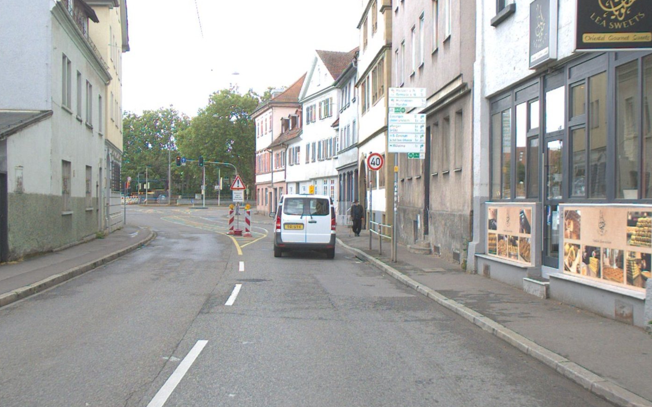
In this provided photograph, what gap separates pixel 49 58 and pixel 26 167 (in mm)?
4000

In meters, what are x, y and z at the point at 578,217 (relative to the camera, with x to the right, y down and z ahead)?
(3.84, 0.20, 11.57)

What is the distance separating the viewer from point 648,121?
32.0ft

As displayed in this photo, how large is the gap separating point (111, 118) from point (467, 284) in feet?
89.7

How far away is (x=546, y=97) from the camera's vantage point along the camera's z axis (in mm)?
13273

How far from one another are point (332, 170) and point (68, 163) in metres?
34.7

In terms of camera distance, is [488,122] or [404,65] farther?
[404,65]

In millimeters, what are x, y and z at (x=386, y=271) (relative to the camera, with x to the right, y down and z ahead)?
(1526, 1647, 19131)

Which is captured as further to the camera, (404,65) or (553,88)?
(404,65)

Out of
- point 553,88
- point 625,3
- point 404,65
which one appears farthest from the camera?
point 404,65

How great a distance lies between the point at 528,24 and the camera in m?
13.9

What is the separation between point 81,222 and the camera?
27726 millimetres

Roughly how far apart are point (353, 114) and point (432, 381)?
40704 mm

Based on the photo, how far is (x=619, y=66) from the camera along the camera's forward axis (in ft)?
34.1

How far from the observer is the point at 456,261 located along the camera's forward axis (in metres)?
19.4

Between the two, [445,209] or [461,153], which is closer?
[461,153]

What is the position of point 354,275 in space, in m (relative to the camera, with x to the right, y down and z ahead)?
(0.69, 1.65, 17.93)

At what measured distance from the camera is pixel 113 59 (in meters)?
38.6

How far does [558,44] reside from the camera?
12212 mm

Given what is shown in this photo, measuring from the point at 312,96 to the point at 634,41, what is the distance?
55.6 metres

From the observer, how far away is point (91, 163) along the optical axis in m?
30.3

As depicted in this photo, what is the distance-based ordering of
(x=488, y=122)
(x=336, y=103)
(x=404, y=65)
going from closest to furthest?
(x=488, y=122) → (x=404, y=65) → (x=336, y=103)

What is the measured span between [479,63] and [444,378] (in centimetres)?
1091
